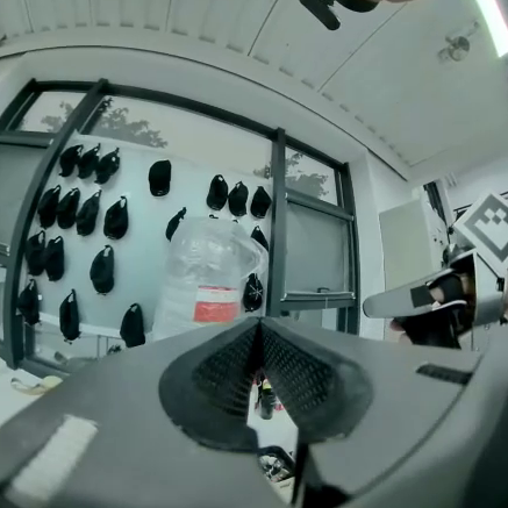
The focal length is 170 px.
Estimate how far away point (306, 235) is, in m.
1.404
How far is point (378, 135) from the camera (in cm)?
171.2
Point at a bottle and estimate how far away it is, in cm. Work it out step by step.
Position in the image: (209, 273)
Edges: (165, 275), (242, 292)
Size in pixels = sqrt((242 - 165)^2 + (292 - 275)^2) = 79 px
Real size ≈ 23.7 cm
Distance from the camera = focal length * real size / size in pixels = 170 * 23.7 / 79 = 51.0 cm
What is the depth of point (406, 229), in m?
1.174
